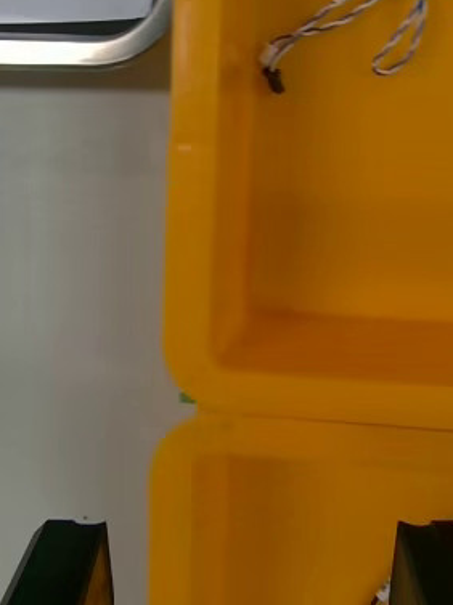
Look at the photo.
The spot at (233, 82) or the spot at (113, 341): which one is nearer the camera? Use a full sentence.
Of the spot at (233, 82) and the spot at (113, 341), the lower depth value goes to the spot at (233, 82).
